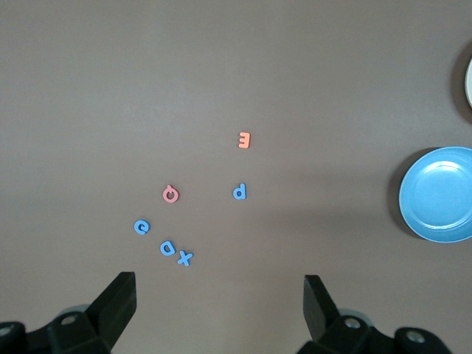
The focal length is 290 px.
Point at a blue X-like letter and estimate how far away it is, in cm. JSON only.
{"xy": [184, 257], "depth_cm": 64.1}
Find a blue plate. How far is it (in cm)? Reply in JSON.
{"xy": [435, 198], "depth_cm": 59.5}
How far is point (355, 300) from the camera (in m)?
0.640
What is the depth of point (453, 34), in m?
0.557
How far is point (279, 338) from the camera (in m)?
0.662
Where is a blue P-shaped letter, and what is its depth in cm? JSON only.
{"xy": [240, 192], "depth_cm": 61.5}
